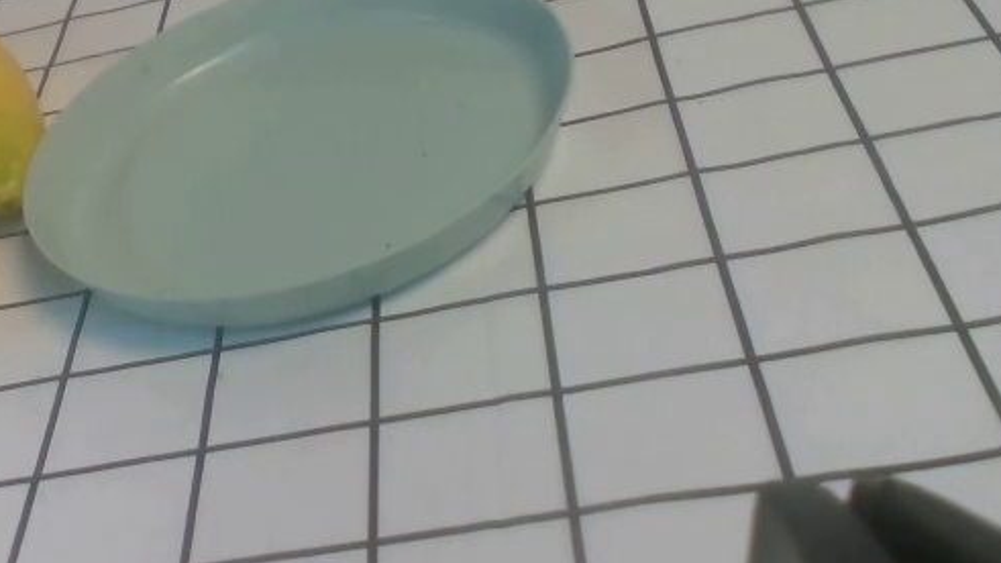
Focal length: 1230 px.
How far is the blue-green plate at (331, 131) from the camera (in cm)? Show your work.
Actual span ≈ 18.9 cm
Edges: (33, 238), (570, 58)
Span in pixels = √((570 - 33)² + (238 - 58)²) = 566 px
Depth = focal length · actual span / span in pixels = 1230 · 18.9 / 566 = 41.1 cm
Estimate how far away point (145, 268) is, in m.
0.406
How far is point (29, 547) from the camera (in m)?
0.334
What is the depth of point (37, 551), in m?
0.332
